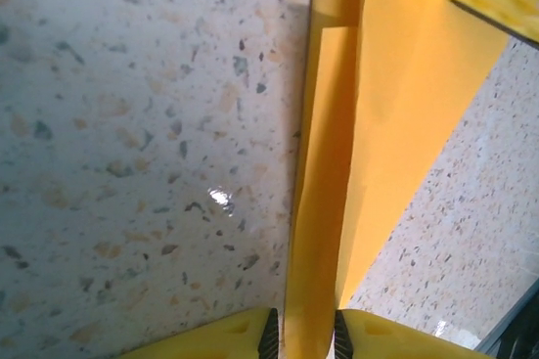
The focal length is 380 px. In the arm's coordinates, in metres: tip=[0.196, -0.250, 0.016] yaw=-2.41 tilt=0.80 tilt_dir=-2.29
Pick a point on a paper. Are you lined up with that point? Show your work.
Paper: pixel (397, 67)
Going straight down, the gripper lands at: (289, 314)
Error right in the picture ≈ 0.040 m
Error up in the picture ≈ 0.058 m
Picture right, in the arm's axes = (cos(yaw), sin(yaw)) = (cos(-2.41), sin(-2.41)) = (-0.744, -0.668)
Picture up, in the arm's axes = (-sin(yaw), cos(yaw)) = (0.668, -0.744)
Move = error right × picture right + error up × picture up = 0.040 × (-0.744, -0.668) + 0.058 × (0.668, -0.744) = (0.009, -0.070) m
Goal = tip + move = (0.196, -0.250) + (0.009, -0.070) = (0.205, -0.320) m
Length of the move = √(0.009² + (-0.070)²) = 0.071 m
Lined up (within 0.02 m)? 0.071 ≥ 0.02, so no
